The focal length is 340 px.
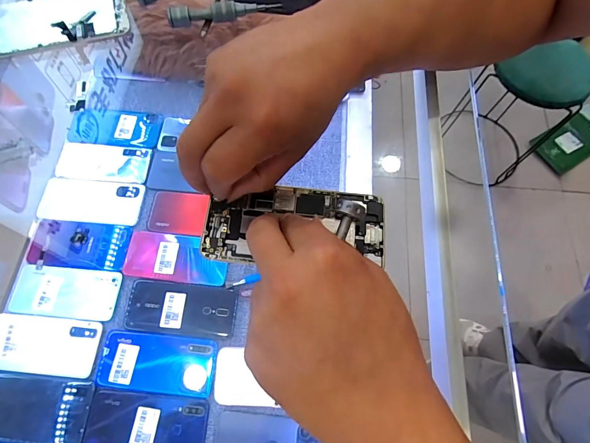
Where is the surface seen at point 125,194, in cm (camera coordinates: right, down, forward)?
(-28.6, -4.5, 56.3)

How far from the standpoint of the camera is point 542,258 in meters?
1.25

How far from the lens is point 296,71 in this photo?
20.3cm

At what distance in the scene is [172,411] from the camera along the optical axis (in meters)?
0.45

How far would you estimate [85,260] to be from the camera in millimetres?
514

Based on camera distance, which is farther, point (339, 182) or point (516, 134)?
point (516, 134)

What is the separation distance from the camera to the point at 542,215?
1303 millimetres

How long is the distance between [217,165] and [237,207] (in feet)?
0.20

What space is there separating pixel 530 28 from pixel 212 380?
52.0 cm

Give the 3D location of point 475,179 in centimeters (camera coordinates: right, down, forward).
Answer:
(72.1, -16.8, 141.3)

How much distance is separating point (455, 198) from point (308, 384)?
4.263 feet

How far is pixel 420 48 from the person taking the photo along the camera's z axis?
27.4cm

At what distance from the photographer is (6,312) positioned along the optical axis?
0.48 m

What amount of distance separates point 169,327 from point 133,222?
183 mm

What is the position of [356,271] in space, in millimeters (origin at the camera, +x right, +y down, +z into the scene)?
(30, 25, 173)

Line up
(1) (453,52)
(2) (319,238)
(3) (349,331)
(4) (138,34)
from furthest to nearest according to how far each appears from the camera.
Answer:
(4) (138,34) → (1) (453,52) → (2) (319,238) → (3) (349,331)

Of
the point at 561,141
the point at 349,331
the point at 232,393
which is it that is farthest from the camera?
the point at 561,141

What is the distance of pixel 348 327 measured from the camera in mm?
163

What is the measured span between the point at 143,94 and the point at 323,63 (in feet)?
1.80

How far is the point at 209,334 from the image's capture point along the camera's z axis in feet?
1.59

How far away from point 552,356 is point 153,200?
3.099 ft

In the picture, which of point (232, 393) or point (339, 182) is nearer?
point (232, 393)

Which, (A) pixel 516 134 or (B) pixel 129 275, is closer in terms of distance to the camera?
(B) pixel 129 275
